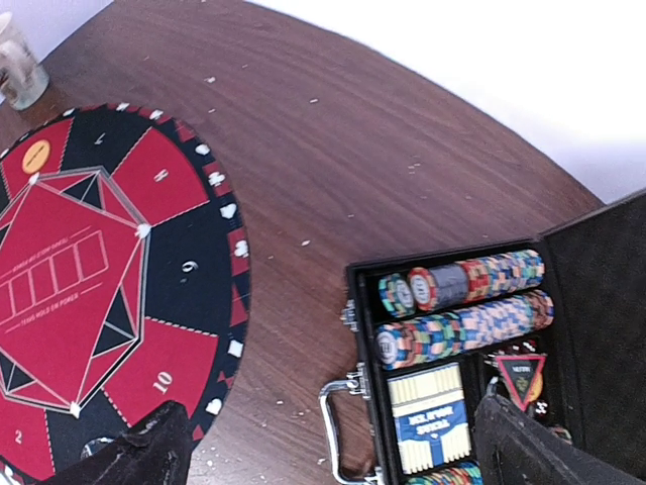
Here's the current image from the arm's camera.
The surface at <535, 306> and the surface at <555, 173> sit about 0.219 m from each other.
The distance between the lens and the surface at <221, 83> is 0.390 m.
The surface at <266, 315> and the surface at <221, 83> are 0.291 m apart.
